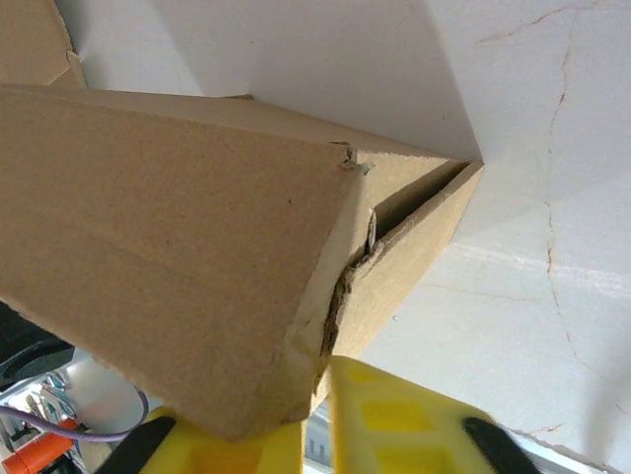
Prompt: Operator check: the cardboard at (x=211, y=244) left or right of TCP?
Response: left

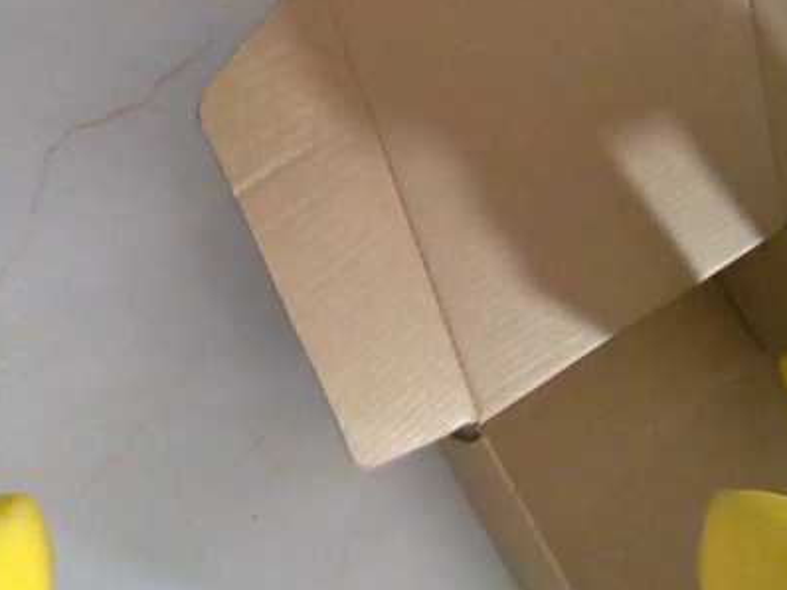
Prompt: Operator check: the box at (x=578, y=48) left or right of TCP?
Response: right

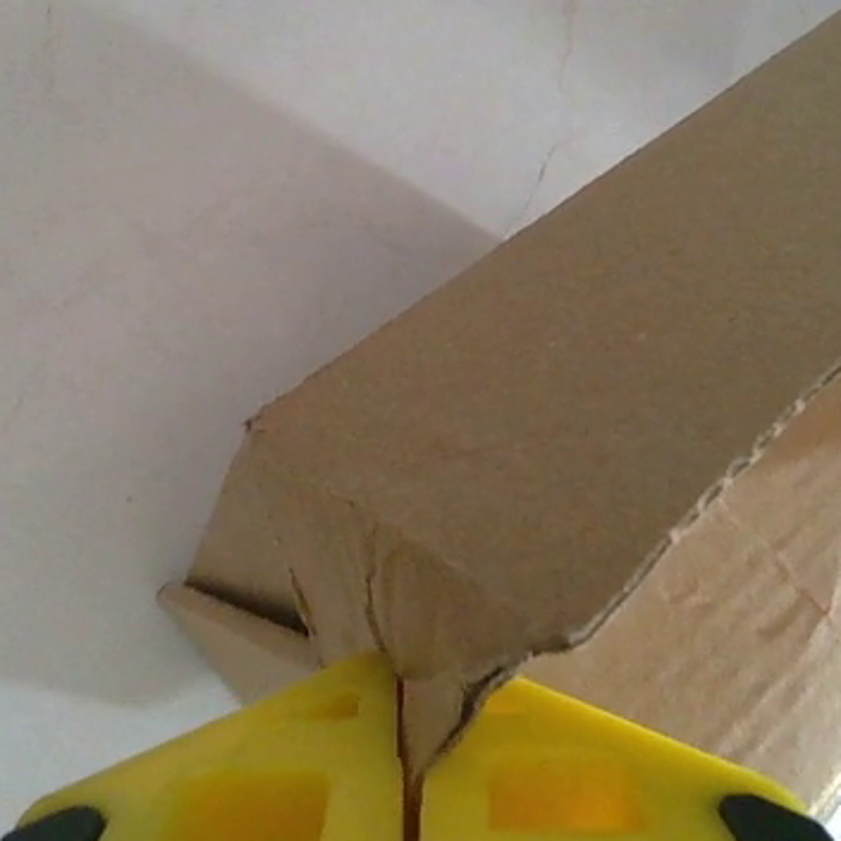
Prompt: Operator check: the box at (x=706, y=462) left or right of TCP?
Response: right

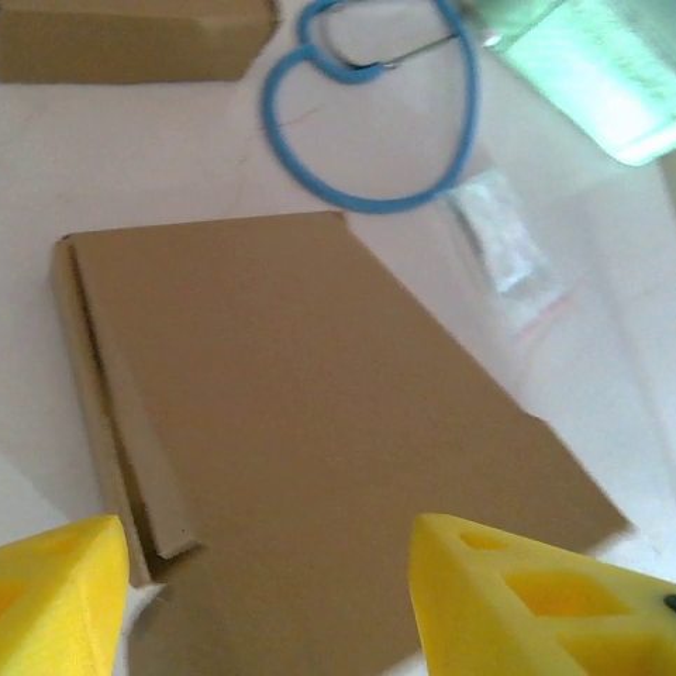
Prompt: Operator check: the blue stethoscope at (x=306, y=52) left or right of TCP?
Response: right

